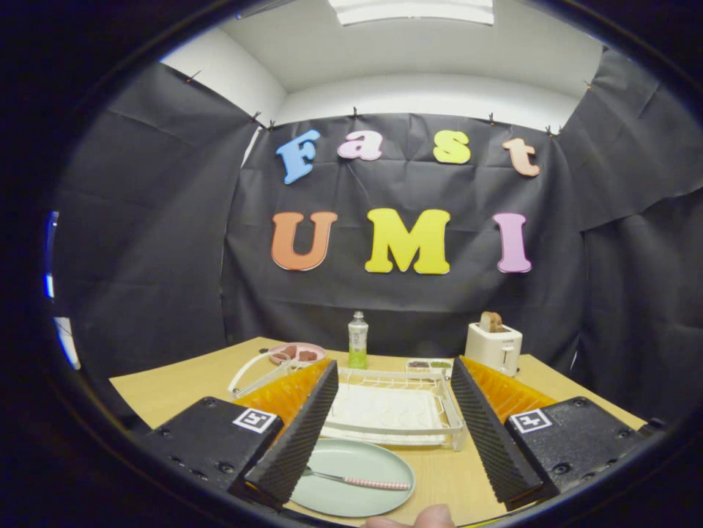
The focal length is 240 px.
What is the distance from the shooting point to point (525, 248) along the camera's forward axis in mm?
812

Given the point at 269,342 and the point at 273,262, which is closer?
the point at 269,342

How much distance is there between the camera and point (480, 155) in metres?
0.923

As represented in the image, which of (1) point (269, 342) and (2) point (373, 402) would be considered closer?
(2) point (373, 402)

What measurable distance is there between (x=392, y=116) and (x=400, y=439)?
1523mm

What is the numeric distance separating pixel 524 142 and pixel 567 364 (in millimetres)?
1362

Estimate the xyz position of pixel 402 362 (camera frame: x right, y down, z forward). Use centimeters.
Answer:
(16.3, 39.3, 73.9)

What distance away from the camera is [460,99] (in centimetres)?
100.0

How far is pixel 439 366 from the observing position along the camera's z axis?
0.665 m

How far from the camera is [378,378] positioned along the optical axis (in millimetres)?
578

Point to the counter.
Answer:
[165, 392]

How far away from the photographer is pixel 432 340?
2.875 feet

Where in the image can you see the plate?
(352, 469)

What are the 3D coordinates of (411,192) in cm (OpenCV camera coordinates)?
(25.5, -37.0, 98.9)

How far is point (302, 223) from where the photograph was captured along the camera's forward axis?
1.102 meters

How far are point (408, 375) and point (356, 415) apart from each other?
180mm

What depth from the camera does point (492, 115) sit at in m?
0.918

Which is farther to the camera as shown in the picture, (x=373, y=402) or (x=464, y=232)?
(x=464, y=232)

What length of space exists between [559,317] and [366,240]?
97.0cm

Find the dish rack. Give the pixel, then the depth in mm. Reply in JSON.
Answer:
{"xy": [392, 409], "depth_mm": 401}
